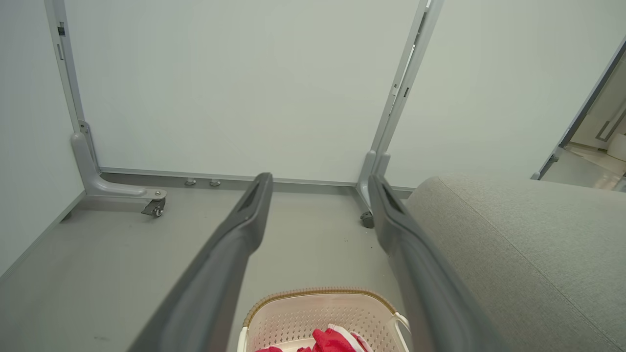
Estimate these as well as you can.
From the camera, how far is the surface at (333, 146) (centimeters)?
approx. 90.8 cm
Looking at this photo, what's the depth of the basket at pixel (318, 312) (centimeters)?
approx. 49.0 cm
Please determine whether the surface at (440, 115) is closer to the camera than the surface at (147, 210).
no
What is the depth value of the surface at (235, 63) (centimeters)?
approx. 69.9 cm
